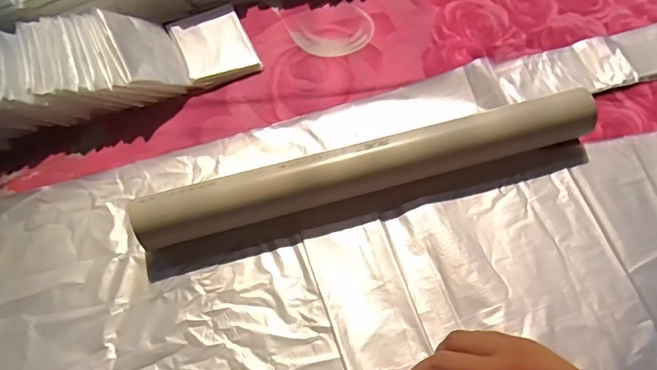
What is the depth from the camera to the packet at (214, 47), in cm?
45.3
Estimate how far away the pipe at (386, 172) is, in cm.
37.3
